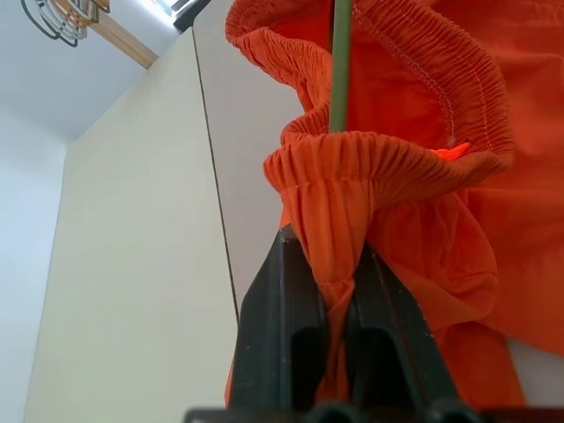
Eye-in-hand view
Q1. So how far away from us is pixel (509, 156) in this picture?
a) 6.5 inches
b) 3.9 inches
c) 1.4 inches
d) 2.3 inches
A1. b

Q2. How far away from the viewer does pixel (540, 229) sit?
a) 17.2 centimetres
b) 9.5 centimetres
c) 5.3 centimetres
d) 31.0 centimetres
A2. a

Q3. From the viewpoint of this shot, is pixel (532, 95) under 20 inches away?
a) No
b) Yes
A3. b

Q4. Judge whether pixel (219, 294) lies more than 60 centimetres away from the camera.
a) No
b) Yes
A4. a

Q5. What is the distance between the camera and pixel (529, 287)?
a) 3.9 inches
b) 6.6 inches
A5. b

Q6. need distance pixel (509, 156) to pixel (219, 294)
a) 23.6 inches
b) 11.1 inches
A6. b

